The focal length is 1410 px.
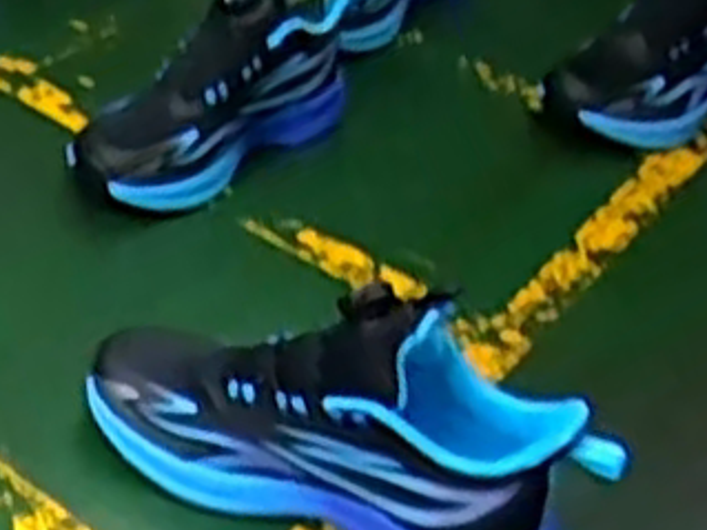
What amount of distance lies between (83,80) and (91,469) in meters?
0.345

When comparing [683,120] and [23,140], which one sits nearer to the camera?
[23,140]

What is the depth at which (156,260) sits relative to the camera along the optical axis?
946 mm

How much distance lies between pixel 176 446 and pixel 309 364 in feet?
0.303

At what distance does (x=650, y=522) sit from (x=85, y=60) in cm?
55.5

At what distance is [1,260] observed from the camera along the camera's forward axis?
94.2cm

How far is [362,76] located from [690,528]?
579 mm

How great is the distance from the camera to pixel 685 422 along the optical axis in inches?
35.48

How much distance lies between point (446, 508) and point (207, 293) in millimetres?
286

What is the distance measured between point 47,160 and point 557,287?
0.362 metres

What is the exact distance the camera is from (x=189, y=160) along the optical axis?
3.127ft

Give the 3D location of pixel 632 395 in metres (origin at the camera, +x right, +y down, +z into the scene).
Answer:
(0.176, 0.083, 0.942)

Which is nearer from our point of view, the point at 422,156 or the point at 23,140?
the point at 23,140

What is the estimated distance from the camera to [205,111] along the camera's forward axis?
3.154 feet

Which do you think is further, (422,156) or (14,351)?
(422,156)

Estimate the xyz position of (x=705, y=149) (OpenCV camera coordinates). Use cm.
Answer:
(29.0, -9.7, 122.8)

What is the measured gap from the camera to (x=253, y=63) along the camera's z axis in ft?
3.197

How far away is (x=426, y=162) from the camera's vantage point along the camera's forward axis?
4.200 ft

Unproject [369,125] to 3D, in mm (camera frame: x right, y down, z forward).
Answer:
(13, -128, 1306)

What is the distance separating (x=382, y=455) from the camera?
0.694 meters

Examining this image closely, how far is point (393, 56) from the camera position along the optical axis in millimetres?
1276
